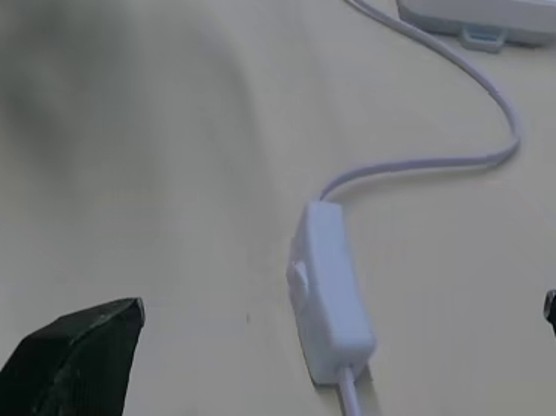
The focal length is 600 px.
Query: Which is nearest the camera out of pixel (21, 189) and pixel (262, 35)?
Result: pixel (21, 189)
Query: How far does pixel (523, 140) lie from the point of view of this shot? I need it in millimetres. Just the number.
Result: 280
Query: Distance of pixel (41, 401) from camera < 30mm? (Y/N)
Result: N
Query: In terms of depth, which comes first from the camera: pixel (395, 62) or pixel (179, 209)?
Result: pixel (179, 209)
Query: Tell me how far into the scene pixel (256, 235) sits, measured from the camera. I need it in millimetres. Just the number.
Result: 221
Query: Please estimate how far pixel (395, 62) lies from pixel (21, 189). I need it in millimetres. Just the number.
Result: 188
